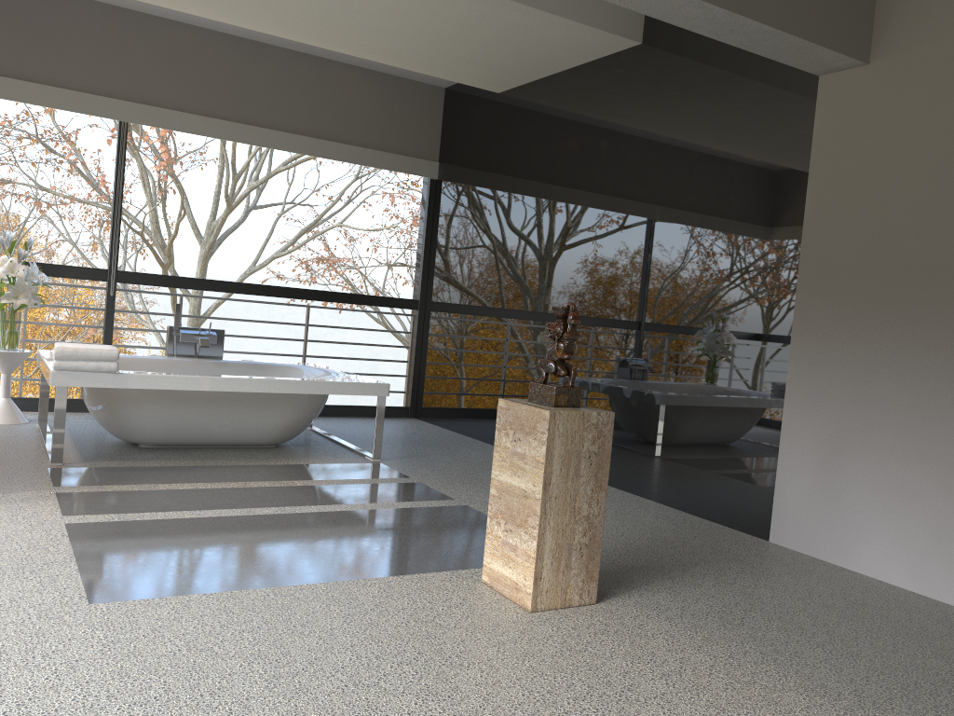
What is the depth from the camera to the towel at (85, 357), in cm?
452.6
